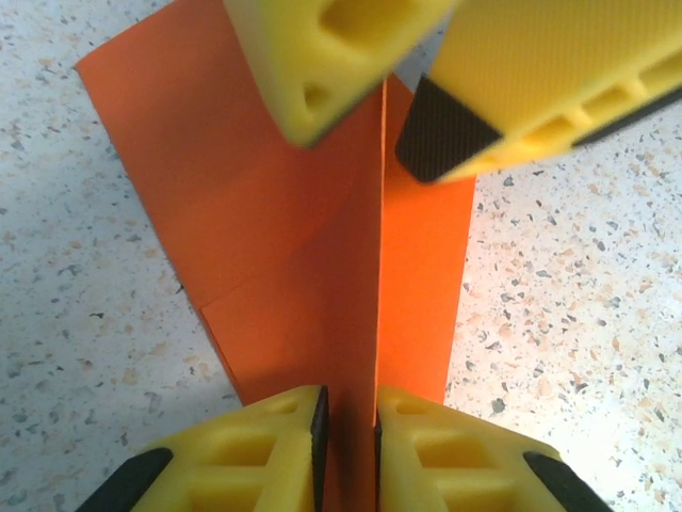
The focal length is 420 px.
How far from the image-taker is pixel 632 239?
0.132 meters

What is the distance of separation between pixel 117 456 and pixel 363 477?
0.058m

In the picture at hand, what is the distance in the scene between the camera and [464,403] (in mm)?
108

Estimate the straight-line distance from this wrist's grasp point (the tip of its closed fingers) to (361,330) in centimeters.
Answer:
1.8

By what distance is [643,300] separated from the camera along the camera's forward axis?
12.4 centimetres

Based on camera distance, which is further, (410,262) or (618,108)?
(410,262)

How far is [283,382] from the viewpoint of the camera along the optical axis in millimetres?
105

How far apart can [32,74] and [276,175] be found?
0.090 m

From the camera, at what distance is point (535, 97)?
8.1cm

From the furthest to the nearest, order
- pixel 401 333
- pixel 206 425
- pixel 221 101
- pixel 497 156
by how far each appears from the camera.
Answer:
pixel 221 101
pixel 401 333
pixel 497 156
pixel 206 425

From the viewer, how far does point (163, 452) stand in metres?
0.064

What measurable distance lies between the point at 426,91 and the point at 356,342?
62mm

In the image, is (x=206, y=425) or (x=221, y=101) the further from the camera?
(x=221, y=101)

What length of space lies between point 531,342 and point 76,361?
0.395 ft

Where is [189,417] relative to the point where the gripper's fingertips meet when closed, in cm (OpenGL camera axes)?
(-3.8, -0.5, -0.7)

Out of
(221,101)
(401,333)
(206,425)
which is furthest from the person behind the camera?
(221,101)

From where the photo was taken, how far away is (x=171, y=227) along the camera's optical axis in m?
0.119

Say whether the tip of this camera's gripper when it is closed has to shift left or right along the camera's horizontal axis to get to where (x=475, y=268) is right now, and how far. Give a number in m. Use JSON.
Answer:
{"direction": "right", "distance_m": 0.039}

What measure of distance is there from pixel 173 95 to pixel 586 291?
0.144 metres

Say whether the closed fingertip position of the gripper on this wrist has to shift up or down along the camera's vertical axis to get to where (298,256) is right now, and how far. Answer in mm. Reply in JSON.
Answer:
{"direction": "up", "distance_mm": 34}

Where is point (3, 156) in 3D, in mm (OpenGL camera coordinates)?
(-101, 30, -123)

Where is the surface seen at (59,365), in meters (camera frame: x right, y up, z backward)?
(-0.070, -0.027, -0.102)

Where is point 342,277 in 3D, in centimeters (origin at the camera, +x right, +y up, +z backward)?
(0.0, -0.6, -11.4)

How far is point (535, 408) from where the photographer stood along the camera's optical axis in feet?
0.357

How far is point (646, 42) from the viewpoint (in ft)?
0.225

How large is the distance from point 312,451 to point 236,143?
3.76 inches
